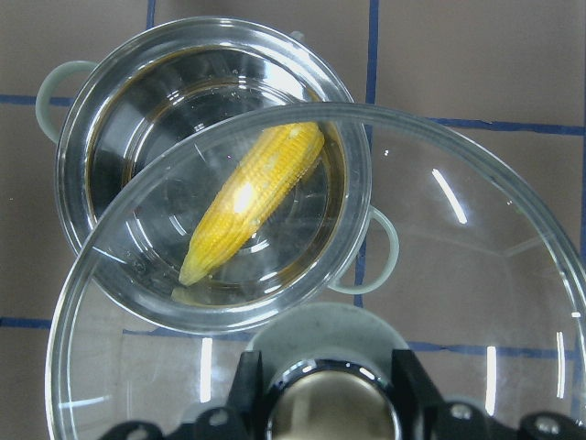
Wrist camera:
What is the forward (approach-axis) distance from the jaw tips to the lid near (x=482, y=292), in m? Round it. 0.29 meters
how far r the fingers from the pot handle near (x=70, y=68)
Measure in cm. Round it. 31 centimeters
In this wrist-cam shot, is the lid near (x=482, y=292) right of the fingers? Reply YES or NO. YES
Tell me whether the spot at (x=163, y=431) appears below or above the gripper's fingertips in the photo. below
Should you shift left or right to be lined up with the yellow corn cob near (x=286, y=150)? left
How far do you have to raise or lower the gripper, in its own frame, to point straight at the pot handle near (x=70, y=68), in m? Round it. up 0.16 meters
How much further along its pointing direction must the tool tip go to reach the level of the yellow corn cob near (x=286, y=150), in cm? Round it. 21 centimeters
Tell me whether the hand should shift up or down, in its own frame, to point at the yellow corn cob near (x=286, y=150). up
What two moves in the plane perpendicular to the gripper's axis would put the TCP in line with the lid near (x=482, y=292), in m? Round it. right 0.19 meters; down 0.05 meters
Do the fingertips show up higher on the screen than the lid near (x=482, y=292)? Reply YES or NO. NO
